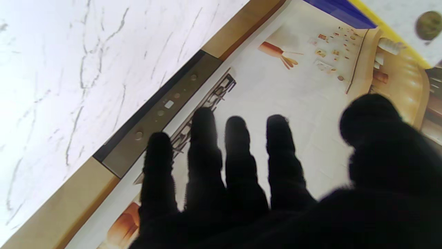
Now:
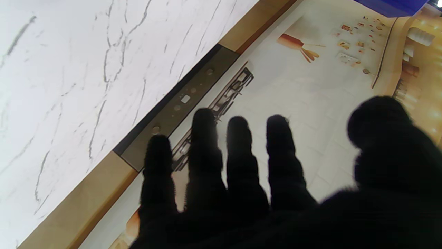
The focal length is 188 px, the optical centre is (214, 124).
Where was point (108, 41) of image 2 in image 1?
[84, 48]
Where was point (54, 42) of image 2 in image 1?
[26, 49]
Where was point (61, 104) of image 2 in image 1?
[34, 111]
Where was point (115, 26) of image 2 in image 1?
[91, 34]
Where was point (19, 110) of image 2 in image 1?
out of view
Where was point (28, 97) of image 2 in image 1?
out of view
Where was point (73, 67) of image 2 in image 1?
[47, 74]
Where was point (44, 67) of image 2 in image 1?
[16, 74]
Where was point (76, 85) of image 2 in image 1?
[51, 92]
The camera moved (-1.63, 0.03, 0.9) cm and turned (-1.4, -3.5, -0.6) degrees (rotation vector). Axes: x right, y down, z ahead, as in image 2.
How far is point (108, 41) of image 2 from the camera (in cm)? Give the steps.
Same point in image 1: (84, 48)
Lens distortion: small
Corrected for the turn = (84, 48) rotated by (1.4, 3.5, 0.6) degrees = (100, 44)
Parallax in x = 100 − 108 = -8 px, too small to triangulate
Depth by eye ≈ 23.4 cm
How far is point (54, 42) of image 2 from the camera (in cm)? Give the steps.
Same point in image 1: (26, 49)
Lens distortion: too large to triangulate
Depth by eye ≈ 18.0 cm
